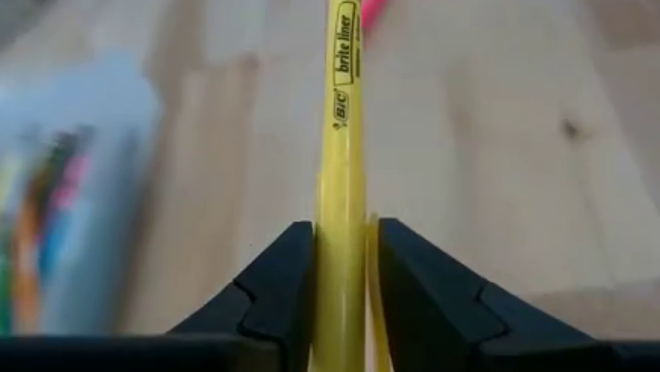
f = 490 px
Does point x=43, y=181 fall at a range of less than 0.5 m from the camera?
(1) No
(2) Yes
2
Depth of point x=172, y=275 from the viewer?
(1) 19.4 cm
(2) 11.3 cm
1
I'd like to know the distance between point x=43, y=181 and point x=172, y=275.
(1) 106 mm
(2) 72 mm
1
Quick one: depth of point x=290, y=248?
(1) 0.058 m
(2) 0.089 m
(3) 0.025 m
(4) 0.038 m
2
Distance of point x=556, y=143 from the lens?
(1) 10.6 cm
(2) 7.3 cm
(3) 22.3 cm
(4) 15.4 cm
4
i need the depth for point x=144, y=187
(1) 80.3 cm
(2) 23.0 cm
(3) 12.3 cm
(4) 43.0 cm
2
